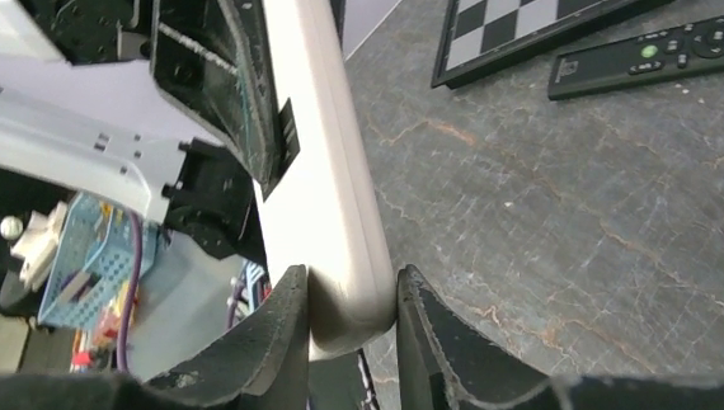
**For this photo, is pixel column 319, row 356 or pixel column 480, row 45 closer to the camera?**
pixel column 319, row 356

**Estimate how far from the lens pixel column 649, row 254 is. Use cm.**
roughly 30.8 cm

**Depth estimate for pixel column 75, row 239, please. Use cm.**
roughly 101.3 cm

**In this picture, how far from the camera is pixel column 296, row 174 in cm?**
roughly 14.8 cm

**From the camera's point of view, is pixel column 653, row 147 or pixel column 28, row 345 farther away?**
pixel column 28, row 345

